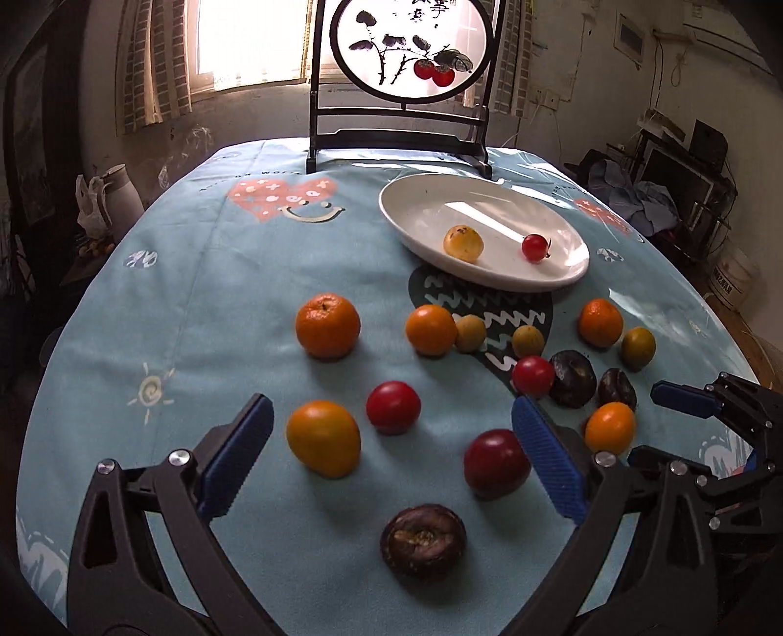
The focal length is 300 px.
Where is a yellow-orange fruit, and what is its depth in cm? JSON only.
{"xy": [322, 438], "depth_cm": 13.2}
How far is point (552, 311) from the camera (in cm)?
26.4
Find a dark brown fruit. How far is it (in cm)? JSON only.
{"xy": [423, 539], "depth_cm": 10.8}
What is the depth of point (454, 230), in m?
0.27
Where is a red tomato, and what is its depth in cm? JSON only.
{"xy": [392, 407], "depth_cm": 15.7}
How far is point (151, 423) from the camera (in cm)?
14.1
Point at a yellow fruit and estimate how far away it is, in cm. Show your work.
Pixel: (463, 241)
Edge pixels: (446, 234), (482, 252)
Apparent span = sqrt((482 - 446)^2 + (252 - 234)^2) = 40 px
Physical span ≈ 3.9 cm
Distance from the camera = focal length * physical span / apparent span = 300 * 3.9 / 40 = 29.2 cm
